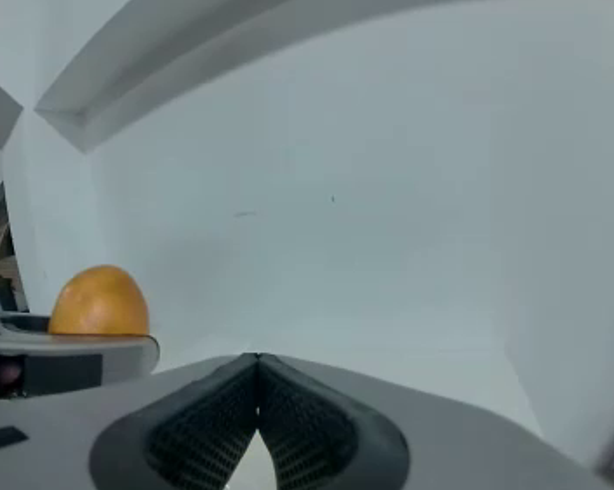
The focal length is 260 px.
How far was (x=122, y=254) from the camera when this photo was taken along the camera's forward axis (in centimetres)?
65.0

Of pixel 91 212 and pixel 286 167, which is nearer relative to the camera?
pixel 286 167

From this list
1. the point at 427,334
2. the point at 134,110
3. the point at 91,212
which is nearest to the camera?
the point at 427,334

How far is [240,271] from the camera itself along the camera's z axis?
0.518m

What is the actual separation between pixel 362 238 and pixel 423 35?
0.336m

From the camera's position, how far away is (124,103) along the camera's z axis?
528 millimetres

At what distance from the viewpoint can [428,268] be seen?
408mm

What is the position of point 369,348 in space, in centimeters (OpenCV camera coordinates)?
(11.5, 18.7, 46.8)

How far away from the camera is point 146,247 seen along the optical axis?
23.75 inches

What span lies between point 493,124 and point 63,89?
3.135 ft

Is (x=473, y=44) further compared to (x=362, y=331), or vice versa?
(x=362, y=331)

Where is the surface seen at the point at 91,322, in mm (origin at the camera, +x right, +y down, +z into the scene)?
(-122, 48, 120)

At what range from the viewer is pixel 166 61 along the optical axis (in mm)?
461

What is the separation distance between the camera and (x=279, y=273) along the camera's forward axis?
493mm

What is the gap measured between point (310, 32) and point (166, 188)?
0.442 m

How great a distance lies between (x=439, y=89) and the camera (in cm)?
34.0

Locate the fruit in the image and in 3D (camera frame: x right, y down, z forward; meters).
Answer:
(98, 297), at (-0.123, 0.035, 0.128)

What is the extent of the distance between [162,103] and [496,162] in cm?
65.4
